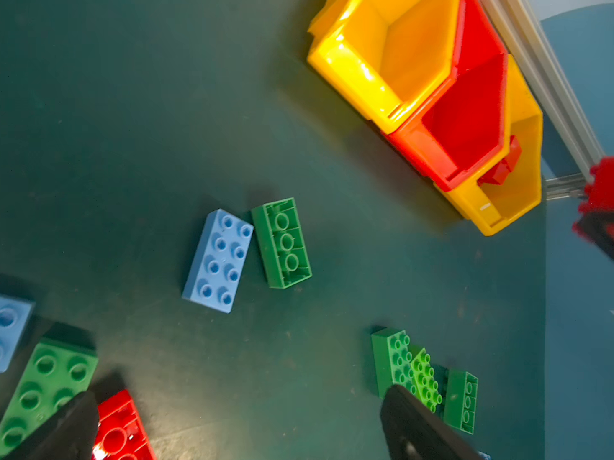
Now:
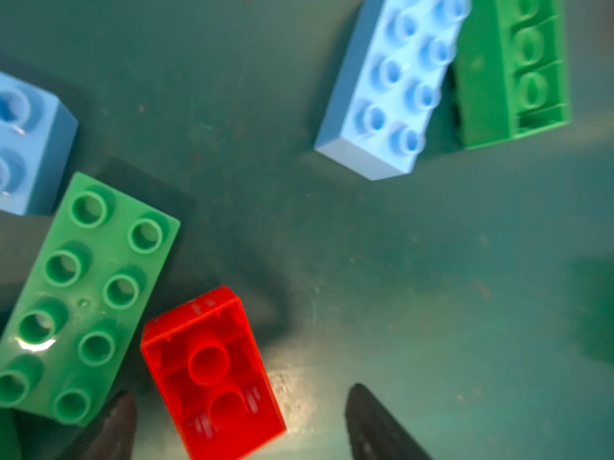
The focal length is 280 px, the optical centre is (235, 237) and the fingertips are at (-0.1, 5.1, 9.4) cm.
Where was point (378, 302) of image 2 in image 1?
[226, 381]
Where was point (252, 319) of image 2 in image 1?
[144, 408]
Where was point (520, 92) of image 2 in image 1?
[284, 264]
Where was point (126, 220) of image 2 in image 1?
[66, 366]
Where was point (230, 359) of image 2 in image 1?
[127, 436]
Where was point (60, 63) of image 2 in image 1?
[27, 271]
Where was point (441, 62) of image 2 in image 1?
[240, 258]
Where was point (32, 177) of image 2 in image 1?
[12, 350]
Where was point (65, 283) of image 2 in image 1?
[32, 409]
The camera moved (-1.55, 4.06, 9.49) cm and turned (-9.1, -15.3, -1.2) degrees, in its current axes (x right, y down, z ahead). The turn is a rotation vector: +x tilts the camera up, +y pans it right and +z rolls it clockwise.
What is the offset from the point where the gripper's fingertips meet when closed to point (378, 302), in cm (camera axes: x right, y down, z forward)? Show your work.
In image 1: (226, 381)
Lens distortion: small
With the camera's turn undone = (226, 381) rotated by (9.1, 15.3, 1.2) degrees = (298, 332)
Parallax in x = 298 − 378 = -80 px
Pixels from centre = 298 − 235 = 63 px
Depth = (focal length × move right − pixels from centre × move ahead) ÷ parallax = (280 × (-1.55) − 63 × 9.49) ÷ (-80) = (-434 − 597.87) ÷ (-80) = -1031.87 ÷ (-80) = 12.9 cm
Right of the camera ≈ 6.6 cm
Down from the camera ≈ 2.8 cm
From the fingertips = (right, down, depth) − fingertips = (6.6, 2.8, 12.9) − (-0.1, 5.1, 9.4) = (6.7, -2.3, 3.5) cm
Would closing now pinch that exact spot? no
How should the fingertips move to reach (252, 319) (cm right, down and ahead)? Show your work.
In image 1: (144, 408)
Lens distortion: small
With the camera's turn undone = (144, 408) rotated by (9.1, 15.3, 1.2) degrees = (223, 345)
Parallax in x = 223 − 252 = -29 px
Pixels from centre = 223 − 235 = -12 px
Depth = (focal length × move right − pixels from centre × move ahead) ÷ parallax = (280 × (-1.55) − (-12) × 9.49) ÷ (-29) = (-434 − (-113.88)) ÷ (-29) = -320.12 ÷ (-29) = 11.0 cm
Right of the camera ≈ 0.7 cm
Down from the camera ≈ 3.0 cm
From the fingertips = (right, down, depth) − fingertips = (0.7, 3.0, 11.0) − (-0.1, 5.1, 9.4) = (0.8, -2.1, 1.6) cm
Would closing now pinch that exact spot? no
